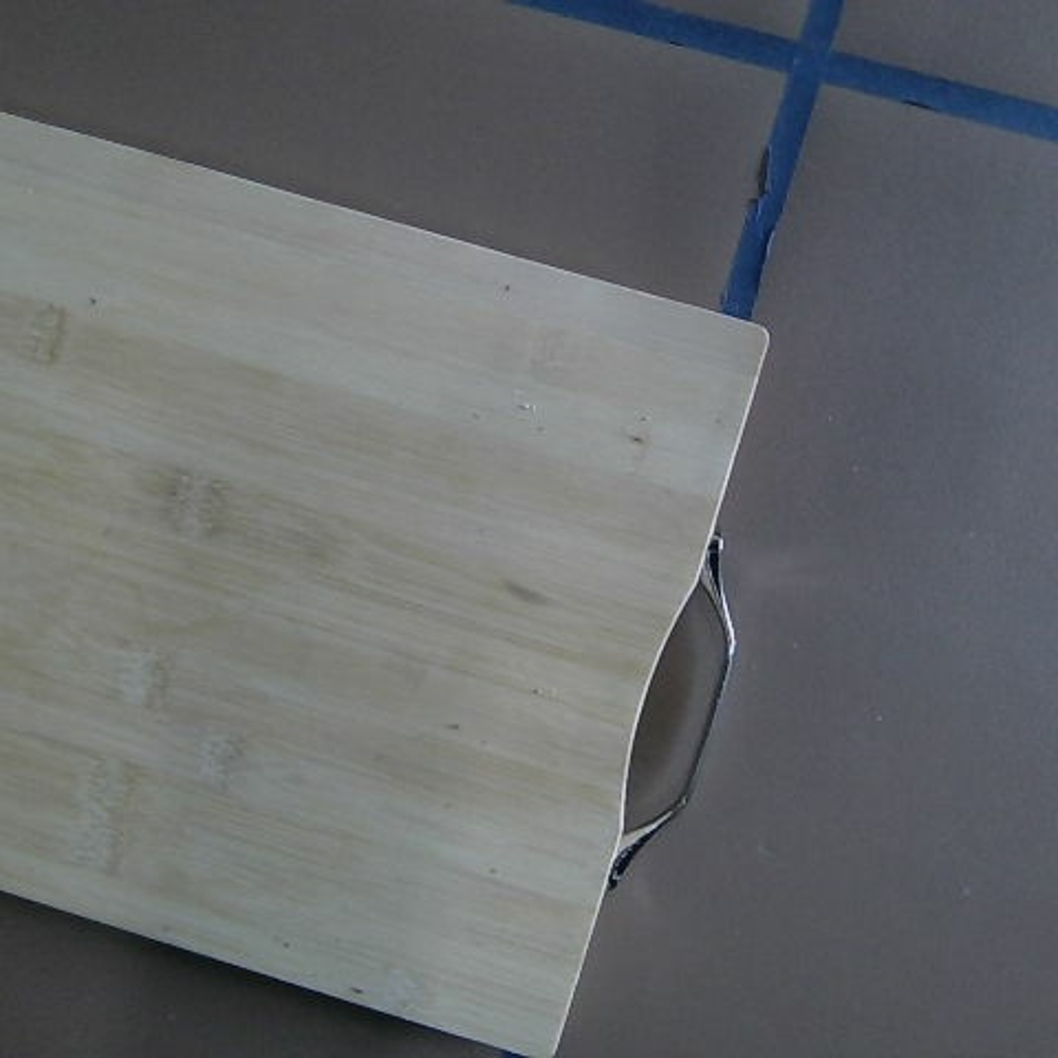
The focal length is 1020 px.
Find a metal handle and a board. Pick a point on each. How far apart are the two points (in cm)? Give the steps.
Metal handle: at (713, 585), depth ≈ 32.5 cm
Board: at (267, 523), depth ≈ 32.5 cm
Difference across the image ≈ 14.3 cm
Depth difference = 32.5 − 32.5 = 0.0 cm
Straight-line distance = √(difference across the image² + depth difference²) = √(14.3² + 0.0²) = 14.3 cm
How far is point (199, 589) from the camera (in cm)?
32.6
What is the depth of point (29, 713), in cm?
33.1
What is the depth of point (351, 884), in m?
0.33
